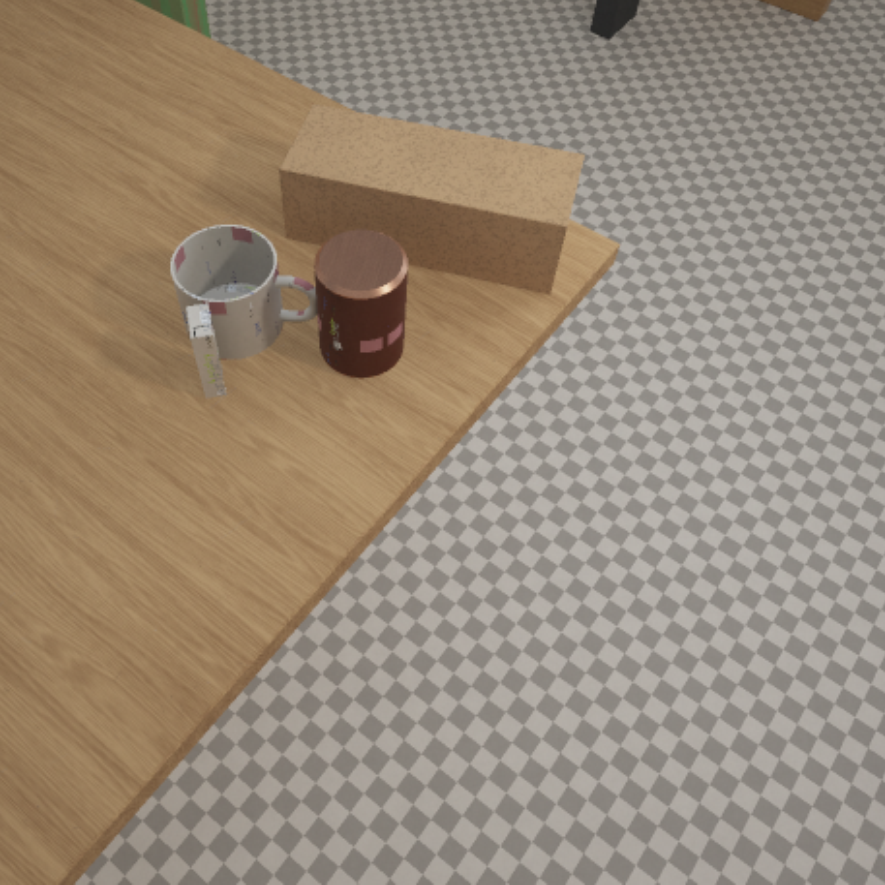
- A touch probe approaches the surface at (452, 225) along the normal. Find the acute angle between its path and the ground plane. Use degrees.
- about 0 deg
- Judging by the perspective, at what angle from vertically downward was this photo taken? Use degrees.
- about 33 deg
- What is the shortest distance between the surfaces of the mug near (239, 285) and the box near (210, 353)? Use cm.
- about 0.6 centimeters
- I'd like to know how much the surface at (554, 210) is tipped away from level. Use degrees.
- about 0 deg
